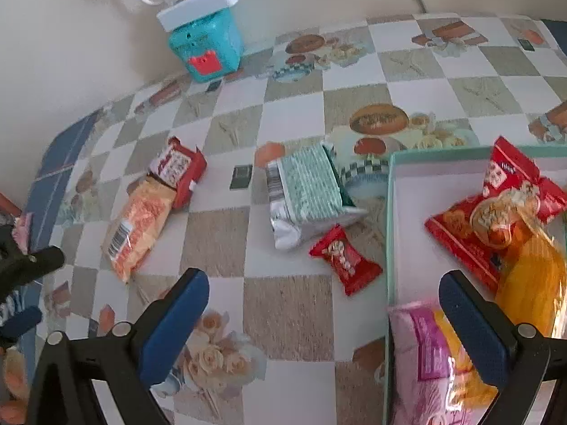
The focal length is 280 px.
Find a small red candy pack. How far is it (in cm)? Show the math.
Location: (345, 259)
Edge pixels: (323, 236), (367, 285)
Span in pixels = √((367 − 323)² + (285 − 236)²) = 66 px
True span ≈ 4.4 cm
Distance from the camera = focal length × true span ÷ span in pixels = 280 × 4.4 ÷ 66 = 18.7 cm
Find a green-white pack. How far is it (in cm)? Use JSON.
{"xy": [307, 193], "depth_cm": 18.9}
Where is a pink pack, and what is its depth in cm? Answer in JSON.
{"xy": [424, 376], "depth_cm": 10.3}
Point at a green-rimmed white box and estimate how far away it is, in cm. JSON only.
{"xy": [392, 223], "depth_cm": 16.8}
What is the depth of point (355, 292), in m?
0.175
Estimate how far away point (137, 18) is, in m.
0.298
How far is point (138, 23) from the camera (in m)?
0.306
